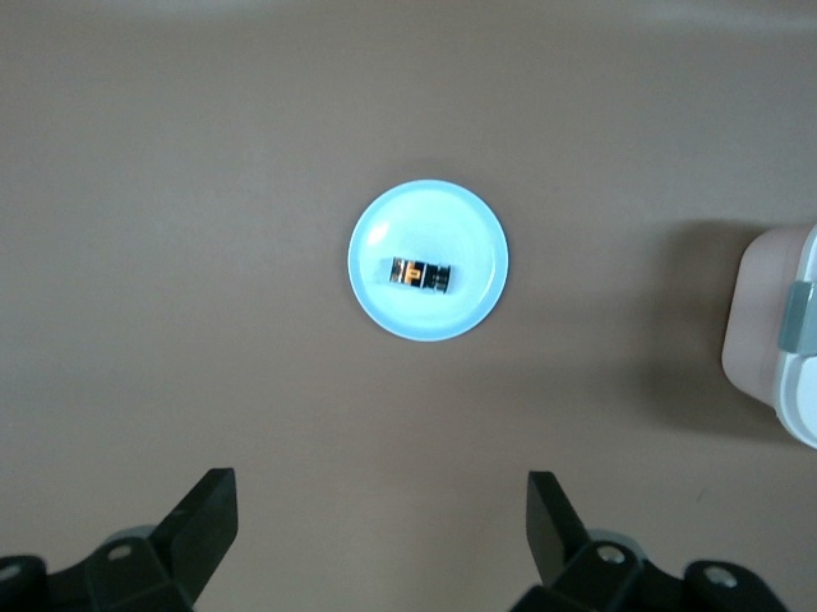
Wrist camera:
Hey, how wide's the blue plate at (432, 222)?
Just about 18.6 centimeters.
